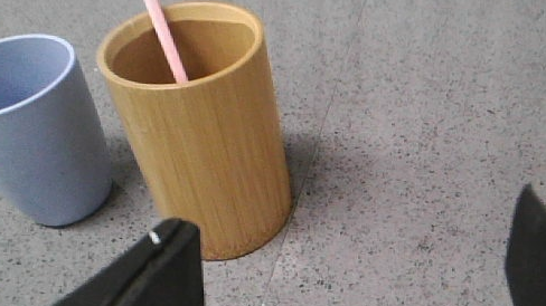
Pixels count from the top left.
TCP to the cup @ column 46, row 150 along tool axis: 18.2 cm
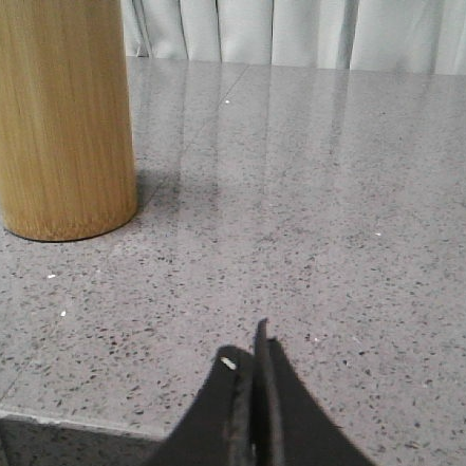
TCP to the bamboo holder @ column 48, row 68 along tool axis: 16.5 cm
